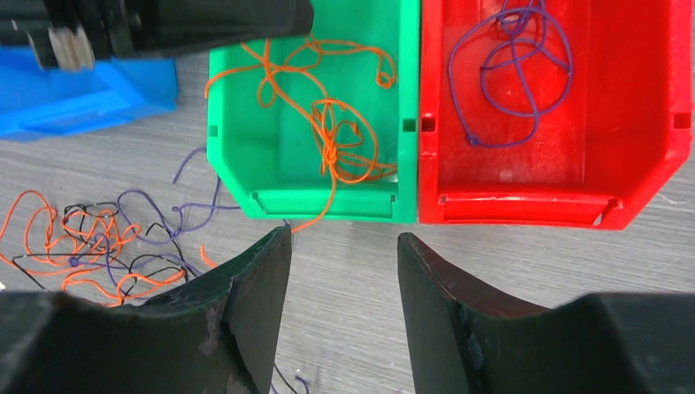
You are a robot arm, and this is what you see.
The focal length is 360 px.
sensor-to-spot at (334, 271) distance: 28 cm
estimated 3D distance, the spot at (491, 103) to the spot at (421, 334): 20 cm
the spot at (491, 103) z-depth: 24 cm
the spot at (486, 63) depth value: 24 cm
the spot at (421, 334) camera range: 10 cm
